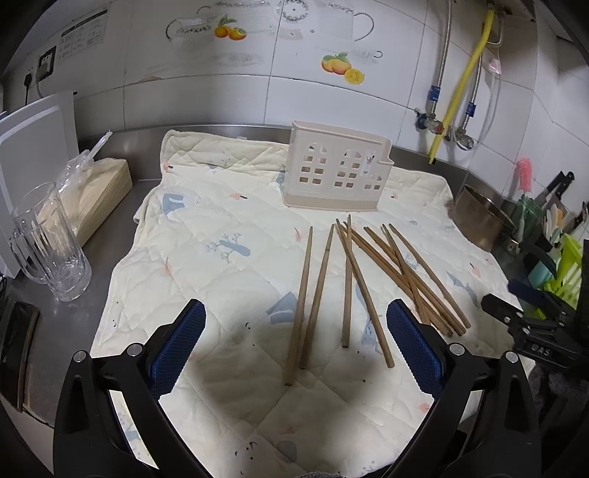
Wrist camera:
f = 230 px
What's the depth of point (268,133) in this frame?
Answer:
425 millimeters.
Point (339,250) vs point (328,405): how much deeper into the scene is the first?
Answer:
170 millimeters.
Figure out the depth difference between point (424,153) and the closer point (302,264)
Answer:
236 millimeters.
